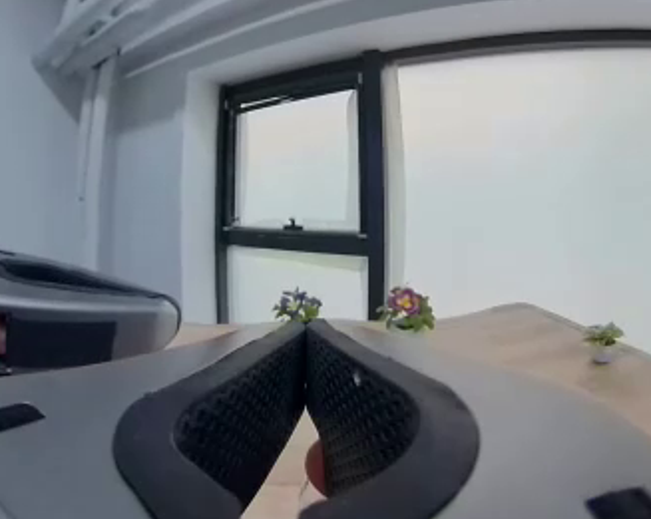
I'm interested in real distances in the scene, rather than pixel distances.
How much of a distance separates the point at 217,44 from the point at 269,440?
1656 mm

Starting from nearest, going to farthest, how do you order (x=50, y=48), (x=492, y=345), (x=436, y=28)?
(x=492, y=345) < (x=436, y=28) < (x=50, y=48)

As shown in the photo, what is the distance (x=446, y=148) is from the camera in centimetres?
121.2

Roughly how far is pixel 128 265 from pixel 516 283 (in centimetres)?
211.0

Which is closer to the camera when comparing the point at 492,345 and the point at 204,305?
the point at 492,345

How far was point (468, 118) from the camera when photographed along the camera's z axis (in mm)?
1144

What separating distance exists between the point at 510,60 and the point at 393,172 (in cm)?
73.9

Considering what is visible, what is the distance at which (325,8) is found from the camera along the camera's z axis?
954 mm

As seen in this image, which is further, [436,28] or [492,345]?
[436,28]

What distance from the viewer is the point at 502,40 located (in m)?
0.957

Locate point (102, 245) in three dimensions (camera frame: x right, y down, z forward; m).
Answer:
(-1.433, -0.020, 1.680)

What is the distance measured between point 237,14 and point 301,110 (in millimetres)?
598

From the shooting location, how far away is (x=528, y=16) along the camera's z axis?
78.4 centimetres

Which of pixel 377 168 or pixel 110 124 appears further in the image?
pixel 110 124

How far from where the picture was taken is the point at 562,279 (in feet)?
3.713

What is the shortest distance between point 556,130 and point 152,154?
204.5 cm

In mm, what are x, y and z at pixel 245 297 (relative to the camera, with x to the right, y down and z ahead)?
(-460, 231, 1758)

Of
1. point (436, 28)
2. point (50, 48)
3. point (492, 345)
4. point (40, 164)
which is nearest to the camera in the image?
point (492, 345)

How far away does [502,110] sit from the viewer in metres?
1.079

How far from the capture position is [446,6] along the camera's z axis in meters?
0.786

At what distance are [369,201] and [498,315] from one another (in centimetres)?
68.9

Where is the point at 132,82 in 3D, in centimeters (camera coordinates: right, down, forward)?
(-129.0, -110.5, 150.7)

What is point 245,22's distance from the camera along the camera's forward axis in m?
1.097
